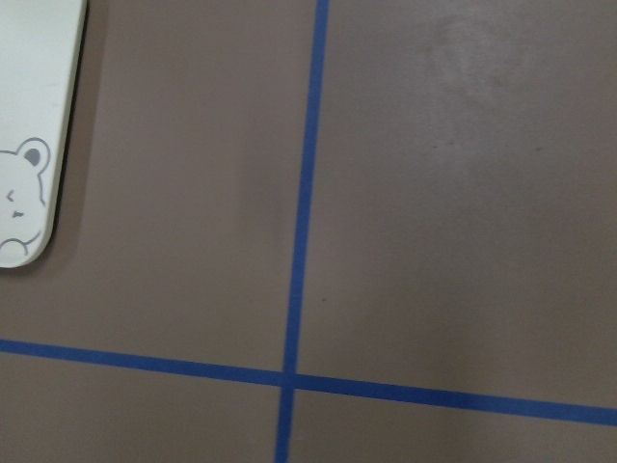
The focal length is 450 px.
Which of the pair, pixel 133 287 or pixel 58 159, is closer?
pixel 133 287

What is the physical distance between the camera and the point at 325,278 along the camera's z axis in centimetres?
31.6

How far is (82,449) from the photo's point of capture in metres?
0.338

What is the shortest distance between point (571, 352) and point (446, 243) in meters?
0.100

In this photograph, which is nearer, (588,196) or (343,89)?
(588,196)

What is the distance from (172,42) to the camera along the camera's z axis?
373 mm

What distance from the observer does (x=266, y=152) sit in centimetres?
34.0

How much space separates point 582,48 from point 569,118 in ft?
0.164

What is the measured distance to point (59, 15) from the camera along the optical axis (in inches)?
15.87

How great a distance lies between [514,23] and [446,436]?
28.5cm

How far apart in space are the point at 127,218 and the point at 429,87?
0.253 m

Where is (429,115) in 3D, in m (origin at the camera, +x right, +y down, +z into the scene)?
(0.085, -0.082, 0.317)

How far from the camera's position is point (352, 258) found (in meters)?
0.314

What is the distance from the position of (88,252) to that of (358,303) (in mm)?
222

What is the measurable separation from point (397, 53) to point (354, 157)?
0.084 meters

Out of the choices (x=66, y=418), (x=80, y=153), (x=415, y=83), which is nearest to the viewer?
(x=415, y=83)

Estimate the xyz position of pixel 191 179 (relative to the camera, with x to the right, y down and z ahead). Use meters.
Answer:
(-0.093, -0.039, 0.351)

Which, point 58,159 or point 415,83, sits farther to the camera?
point 58,159

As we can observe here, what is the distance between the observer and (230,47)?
360 millimetres

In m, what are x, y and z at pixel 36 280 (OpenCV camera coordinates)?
(-0.226, 0.042, 0.368)

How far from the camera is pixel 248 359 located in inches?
12.60

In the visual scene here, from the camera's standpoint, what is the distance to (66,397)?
347 mm

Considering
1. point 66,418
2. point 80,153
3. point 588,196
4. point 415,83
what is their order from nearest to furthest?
point 588,196, point 415,83, point 66,418, point 80,153
